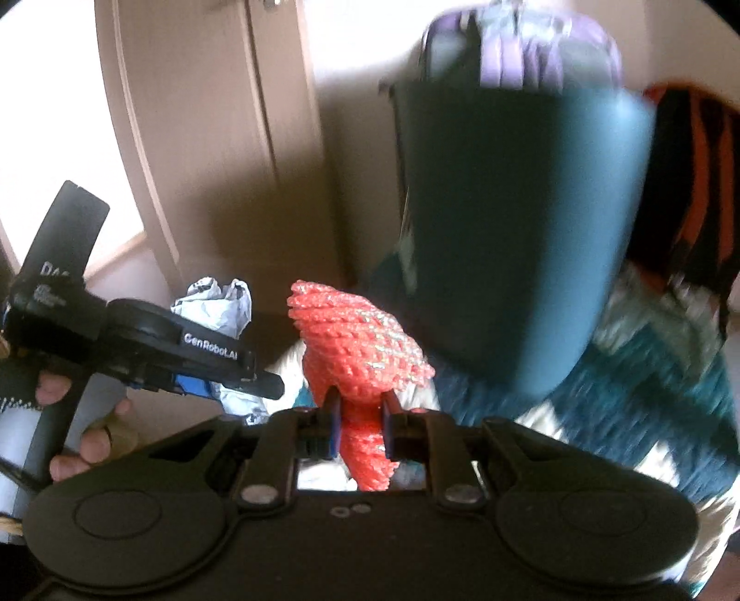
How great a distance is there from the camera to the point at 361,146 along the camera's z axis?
0.77 m

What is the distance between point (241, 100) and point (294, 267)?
0.50m

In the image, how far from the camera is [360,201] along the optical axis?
867mm

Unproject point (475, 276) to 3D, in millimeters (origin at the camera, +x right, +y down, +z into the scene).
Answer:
(97, -33, 289)

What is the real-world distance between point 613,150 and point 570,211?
0.05m

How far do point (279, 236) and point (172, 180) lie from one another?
16.56 inches

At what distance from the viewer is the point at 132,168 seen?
0.92 m

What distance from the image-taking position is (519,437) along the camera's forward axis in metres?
0.08

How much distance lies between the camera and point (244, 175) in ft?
2.72

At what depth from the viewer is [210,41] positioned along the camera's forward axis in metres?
0.59

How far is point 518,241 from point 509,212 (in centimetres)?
2.3

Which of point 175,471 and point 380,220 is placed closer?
point 175,471

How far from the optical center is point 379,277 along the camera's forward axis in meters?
0.54

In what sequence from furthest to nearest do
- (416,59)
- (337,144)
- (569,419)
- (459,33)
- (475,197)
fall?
1. (337,144)
2. (416,59)
3. (459,33)
4. (569,419)
5. (475,197)

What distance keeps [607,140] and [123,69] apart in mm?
1238

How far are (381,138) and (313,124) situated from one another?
0.16 meters

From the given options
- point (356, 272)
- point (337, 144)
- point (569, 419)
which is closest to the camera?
point (569, 419)

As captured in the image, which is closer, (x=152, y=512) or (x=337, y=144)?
(x=152, y=512)

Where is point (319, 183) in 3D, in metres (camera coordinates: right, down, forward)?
(-0.108, -0.316, 0.786)

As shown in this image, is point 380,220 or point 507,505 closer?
point 507,505

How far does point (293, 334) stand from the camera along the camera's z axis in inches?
41.59

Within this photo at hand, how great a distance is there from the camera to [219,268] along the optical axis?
3.539ft

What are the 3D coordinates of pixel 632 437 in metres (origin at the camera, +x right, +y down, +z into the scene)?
(0.279, 0.128, 0.261)
